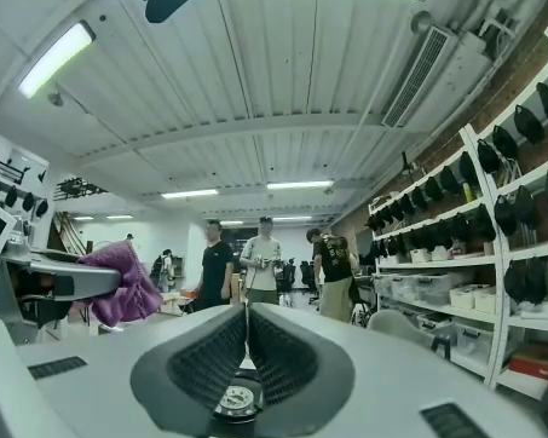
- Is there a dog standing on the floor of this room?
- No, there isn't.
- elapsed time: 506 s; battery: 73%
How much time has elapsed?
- 506 seconds
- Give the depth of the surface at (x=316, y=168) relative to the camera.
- About 3.67 m
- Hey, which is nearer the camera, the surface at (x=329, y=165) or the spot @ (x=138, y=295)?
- The spot @ (x=138, y=295)
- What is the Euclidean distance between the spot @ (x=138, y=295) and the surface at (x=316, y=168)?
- About 3.82 m
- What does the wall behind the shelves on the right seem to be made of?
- It seems to be made of brick.
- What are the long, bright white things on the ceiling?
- They are ceiling lights.
